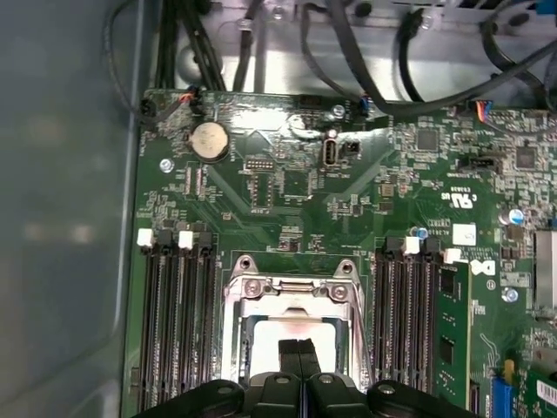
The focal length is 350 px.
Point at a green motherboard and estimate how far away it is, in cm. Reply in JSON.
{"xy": [430, 208], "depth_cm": 19.4}
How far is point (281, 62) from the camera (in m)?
0.212
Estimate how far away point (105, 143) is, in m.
0.160
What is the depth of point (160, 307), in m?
0.185
